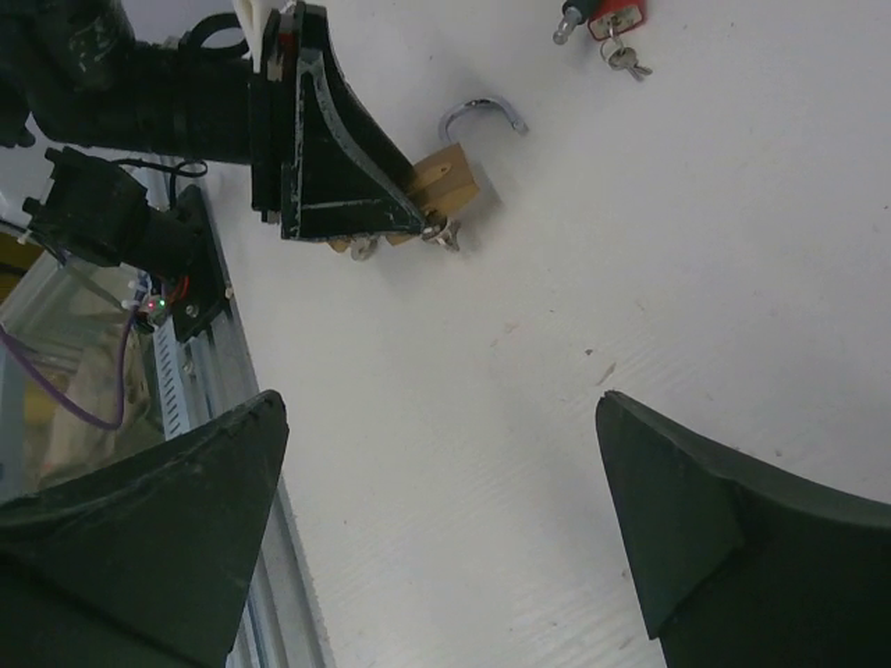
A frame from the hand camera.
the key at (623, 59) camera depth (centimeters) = 34
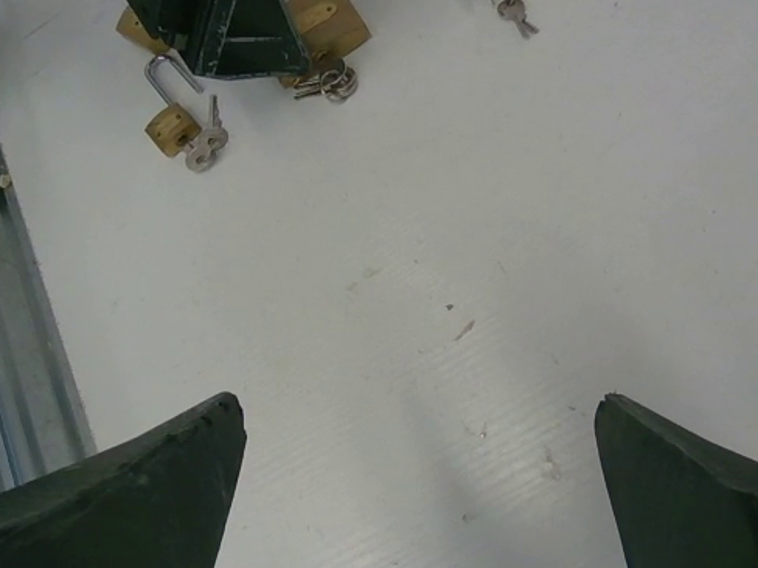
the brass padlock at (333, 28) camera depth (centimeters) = 39
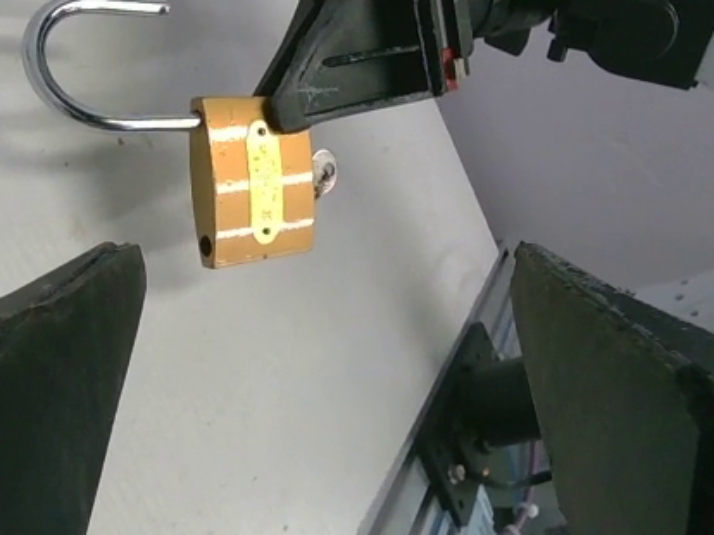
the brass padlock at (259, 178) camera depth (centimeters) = 27
